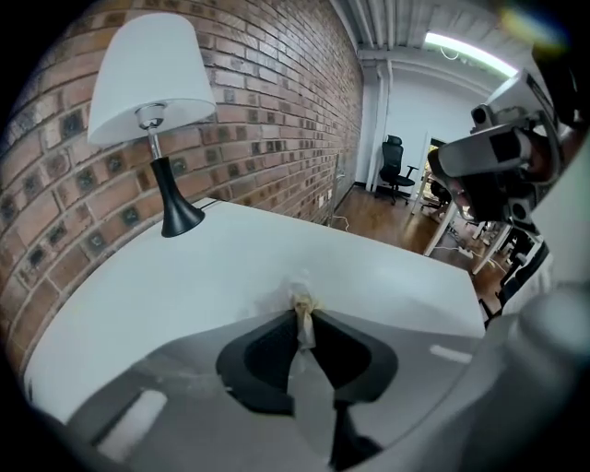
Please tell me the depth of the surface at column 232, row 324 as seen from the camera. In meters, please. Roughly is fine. ~0.11 m.
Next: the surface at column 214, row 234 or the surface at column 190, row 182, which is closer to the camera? The surface at column 214, row 234.
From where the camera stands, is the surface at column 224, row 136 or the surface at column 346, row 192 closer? The surface at column 224, row 136.
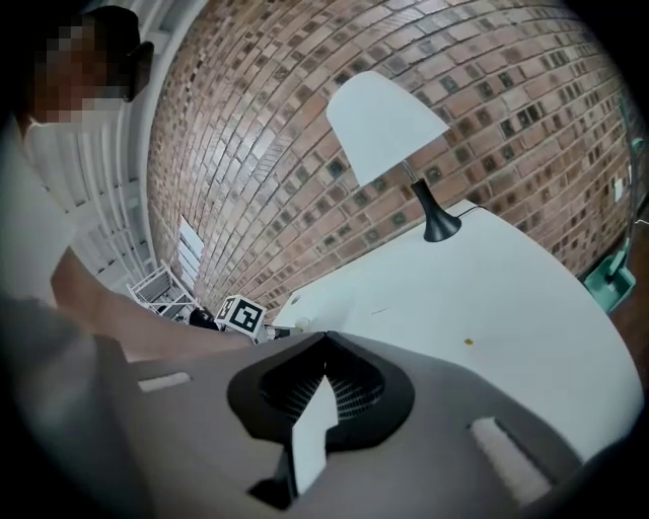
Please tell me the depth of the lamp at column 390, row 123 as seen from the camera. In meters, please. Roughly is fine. ~0.18 m.
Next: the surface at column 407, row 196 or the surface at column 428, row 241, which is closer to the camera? The surface at column 428, row 241.
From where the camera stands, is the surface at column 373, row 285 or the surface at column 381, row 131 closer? The surface at column 381, row 131.
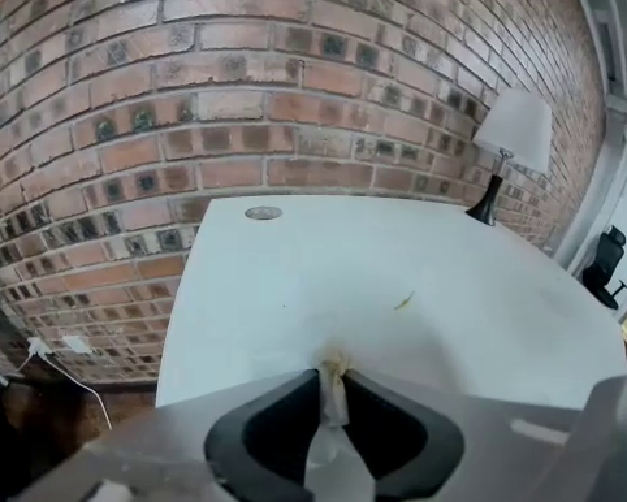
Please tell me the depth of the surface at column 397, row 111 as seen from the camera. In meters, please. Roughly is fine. ~0.36 m.
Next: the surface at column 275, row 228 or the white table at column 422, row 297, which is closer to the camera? The white table at column 422, row 297.
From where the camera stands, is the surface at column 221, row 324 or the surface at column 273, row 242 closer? The surface at column 221, row 324.
